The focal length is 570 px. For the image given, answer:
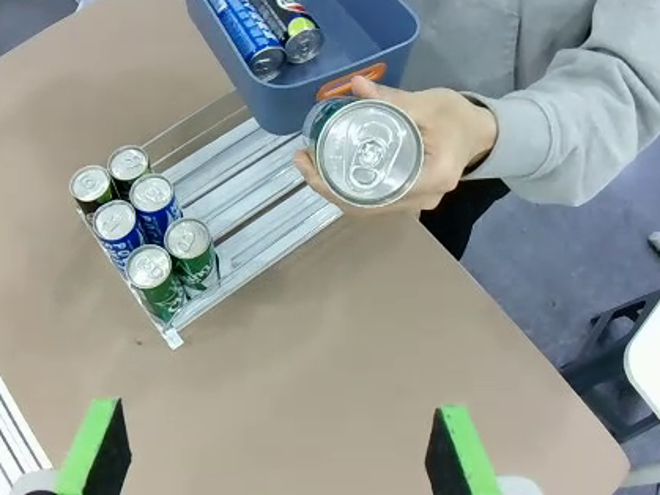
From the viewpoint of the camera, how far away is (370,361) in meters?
0.71

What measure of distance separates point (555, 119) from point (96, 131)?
675mm

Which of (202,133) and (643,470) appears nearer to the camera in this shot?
(202,133)

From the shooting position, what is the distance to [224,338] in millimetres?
710

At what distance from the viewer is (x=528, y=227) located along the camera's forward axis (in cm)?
188.0

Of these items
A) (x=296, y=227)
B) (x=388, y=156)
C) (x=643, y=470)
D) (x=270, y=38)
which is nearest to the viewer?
(x=388, y=156)

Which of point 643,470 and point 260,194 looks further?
point 643,470

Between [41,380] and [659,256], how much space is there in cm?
203.0

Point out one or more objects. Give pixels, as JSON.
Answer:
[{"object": "blue bin", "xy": [388, 38]}]

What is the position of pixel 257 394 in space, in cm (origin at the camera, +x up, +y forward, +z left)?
(-18.3, 68.4, 8.8)

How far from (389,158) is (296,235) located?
42.9 centimetres

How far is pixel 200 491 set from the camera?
62.9 cm

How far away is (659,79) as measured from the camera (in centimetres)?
49.9

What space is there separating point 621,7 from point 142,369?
2.313 ft

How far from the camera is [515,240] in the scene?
6.083 ft

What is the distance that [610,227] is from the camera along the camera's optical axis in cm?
191.5

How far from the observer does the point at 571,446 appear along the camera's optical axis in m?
0.69

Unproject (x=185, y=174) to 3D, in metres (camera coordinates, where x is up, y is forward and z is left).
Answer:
(0.107, 0.800, 0.209)
